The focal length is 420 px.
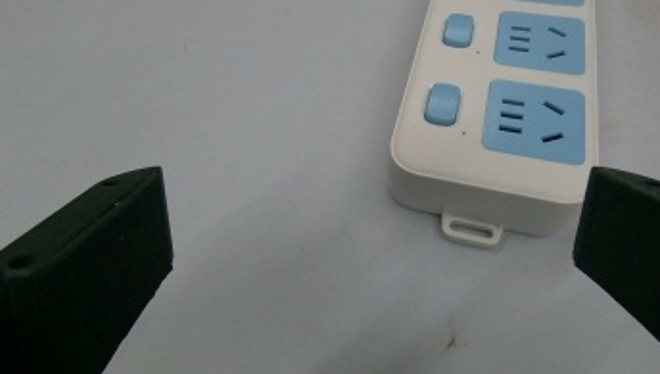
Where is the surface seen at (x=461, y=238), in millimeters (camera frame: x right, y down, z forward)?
(49, 19, 155)

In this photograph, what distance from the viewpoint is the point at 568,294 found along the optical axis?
0.144 metres

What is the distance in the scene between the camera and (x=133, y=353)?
0.494ft

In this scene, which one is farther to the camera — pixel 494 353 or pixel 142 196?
pixel 494 353

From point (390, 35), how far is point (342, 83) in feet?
0.138

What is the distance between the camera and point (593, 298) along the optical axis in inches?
5.62

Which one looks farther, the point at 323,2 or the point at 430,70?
the point at 323,2

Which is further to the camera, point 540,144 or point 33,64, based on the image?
point 33,64

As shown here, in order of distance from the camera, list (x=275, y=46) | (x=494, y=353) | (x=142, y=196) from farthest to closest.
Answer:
(x=275, y=46)
(x=494, y=353)
(x=142, y=196)

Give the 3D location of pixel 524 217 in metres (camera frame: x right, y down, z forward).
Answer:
(0.068, 0.011, 0.144)

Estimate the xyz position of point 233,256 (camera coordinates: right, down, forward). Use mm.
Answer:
(-38, 27, 166)

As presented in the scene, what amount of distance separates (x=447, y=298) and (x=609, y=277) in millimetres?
70

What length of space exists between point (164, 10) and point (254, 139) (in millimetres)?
122

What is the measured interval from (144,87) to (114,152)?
0.138 feet

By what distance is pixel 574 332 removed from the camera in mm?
138

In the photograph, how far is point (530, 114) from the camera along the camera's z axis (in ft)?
0.489

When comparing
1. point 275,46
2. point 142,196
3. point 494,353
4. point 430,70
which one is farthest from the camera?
point 275,46

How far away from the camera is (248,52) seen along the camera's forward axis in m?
0.225

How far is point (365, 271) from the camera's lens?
0.157 m

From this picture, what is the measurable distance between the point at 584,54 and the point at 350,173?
10.5 cm

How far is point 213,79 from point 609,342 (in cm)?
20.4

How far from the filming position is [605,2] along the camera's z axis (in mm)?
215

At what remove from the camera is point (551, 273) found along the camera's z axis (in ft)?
0.487
